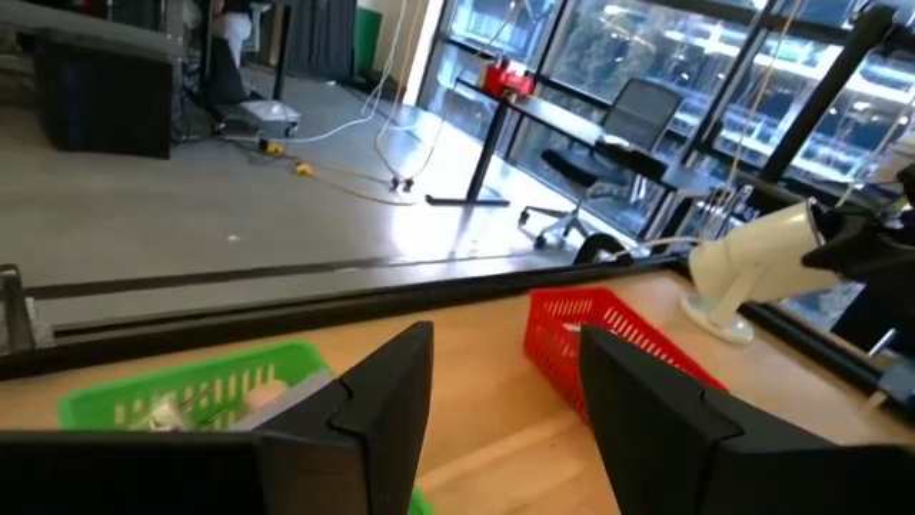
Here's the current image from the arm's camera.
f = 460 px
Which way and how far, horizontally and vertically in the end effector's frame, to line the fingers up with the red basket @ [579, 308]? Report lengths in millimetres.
right: 106mm; down: 146mm

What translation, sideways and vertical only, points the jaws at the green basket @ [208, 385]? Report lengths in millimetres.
left: 140mm; down: 84mm

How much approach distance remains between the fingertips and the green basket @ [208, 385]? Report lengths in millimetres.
102mm

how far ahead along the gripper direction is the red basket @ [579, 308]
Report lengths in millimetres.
323mm

